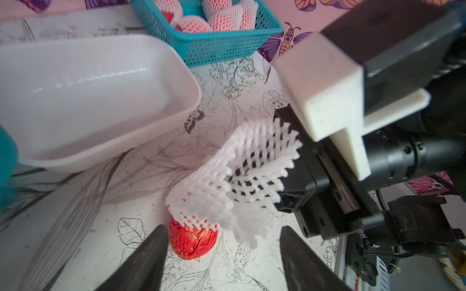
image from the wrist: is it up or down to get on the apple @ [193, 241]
down
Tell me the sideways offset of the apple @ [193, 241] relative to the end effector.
left: 1.5 inches
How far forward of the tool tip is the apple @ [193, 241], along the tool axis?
2.3 inches
